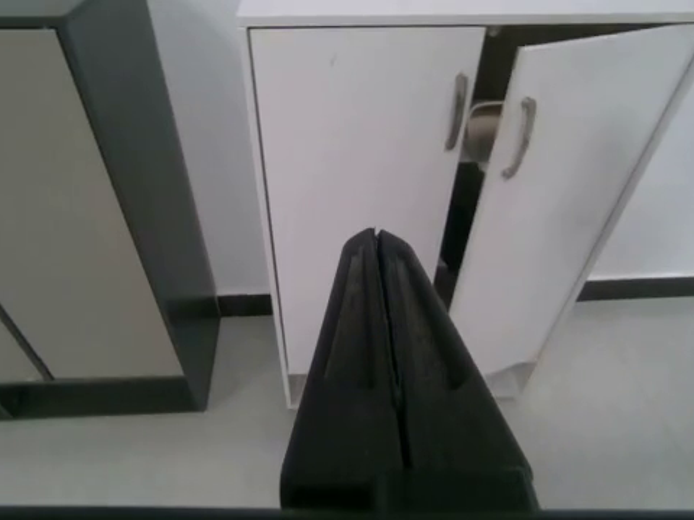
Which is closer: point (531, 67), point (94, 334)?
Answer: point (531, 67)
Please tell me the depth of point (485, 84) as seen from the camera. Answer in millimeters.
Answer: roughly 513 millimetres
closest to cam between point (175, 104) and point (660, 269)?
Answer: point (175, 104)
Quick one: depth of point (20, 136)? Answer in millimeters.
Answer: roughly 509 millimetres
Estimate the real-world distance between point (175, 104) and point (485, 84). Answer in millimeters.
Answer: roughly 496 millimetres
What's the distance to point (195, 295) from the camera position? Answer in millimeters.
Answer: roughly 873 millimetres
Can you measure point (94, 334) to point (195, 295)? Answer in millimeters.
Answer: roughly 192 millimetres
